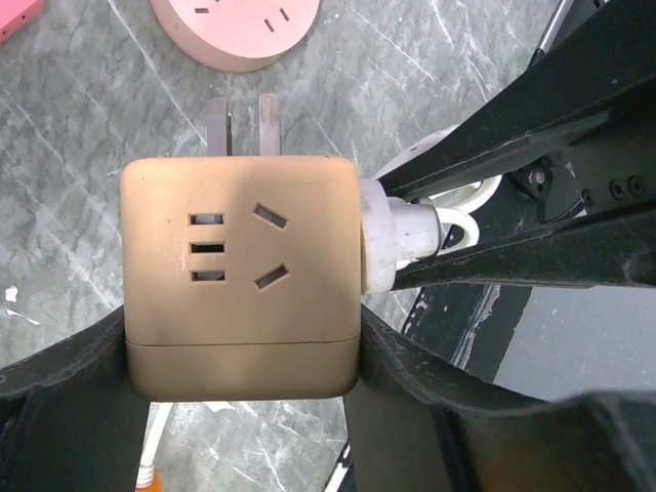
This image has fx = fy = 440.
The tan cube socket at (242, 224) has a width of five centimetres.
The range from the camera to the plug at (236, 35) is twenty-five centimetres.
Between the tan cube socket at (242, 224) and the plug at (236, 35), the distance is nineteen centimetres.
